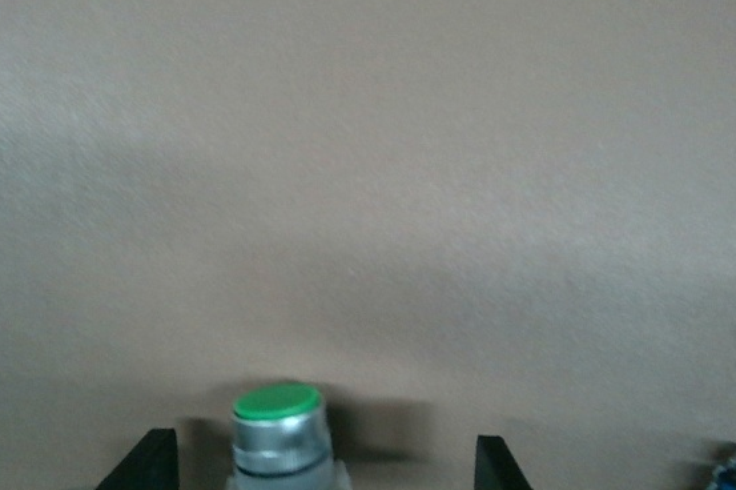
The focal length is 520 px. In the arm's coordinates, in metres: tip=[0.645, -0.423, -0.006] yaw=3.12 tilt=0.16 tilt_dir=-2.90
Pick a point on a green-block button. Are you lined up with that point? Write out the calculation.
Green-block button: at (280, 401)
Where the gripper would land: (327, 465)
Gap right in the picture ≈ -0.014 m
Gap up in the picture ≈ 0.028 m
Picture right, in the arm's axes = (cos(yaw), sin(yaw)) = (cos(3.12), sin(3.12)) = (-1.000, 0.022)
Picture up, in the arm's axes = (-sin(yaw), cos(yaw)) = (-0.022, -1.000)
Move = gap right · picture right + gap up · picture up = -0.014 · (-1.000, 0.022) + 0.028 · (-0.022, -1.000) = (0.013, -0.028) m
Target = tip + move = (0.645, -0.423) + (0.013, -0.028) = (0.658, -0.451) m
Length of the move = √(0.013² + (-0.028)²) = 0.031 m
Lined up (within 0.02 m)? 0.031 ≥ 0.02, so no
